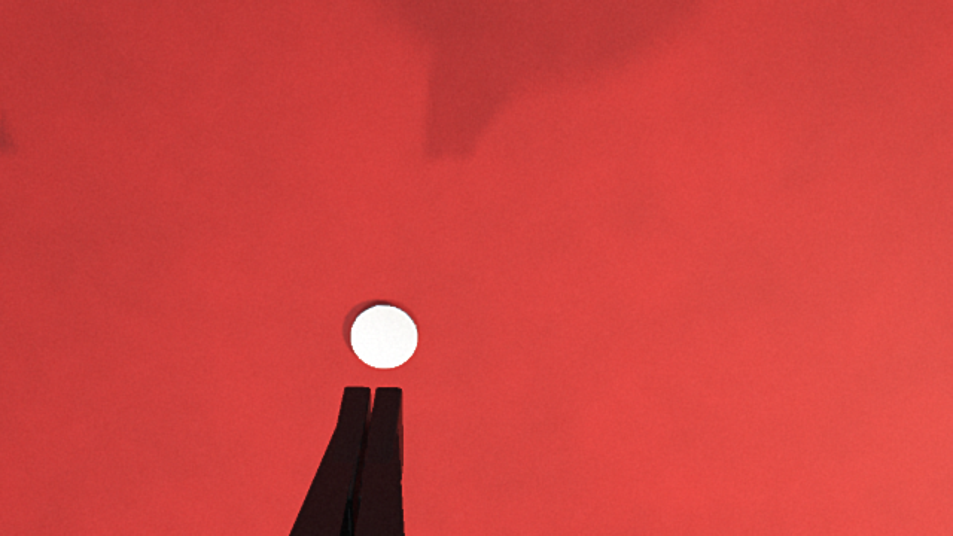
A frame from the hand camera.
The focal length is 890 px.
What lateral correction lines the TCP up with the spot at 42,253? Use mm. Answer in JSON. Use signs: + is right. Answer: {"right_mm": -95}
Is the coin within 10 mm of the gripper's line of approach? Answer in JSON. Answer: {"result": false}
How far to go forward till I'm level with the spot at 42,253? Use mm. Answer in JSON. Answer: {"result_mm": 70}
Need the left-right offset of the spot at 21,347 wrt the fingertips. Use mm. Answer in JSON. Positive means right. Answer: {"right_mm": -104}
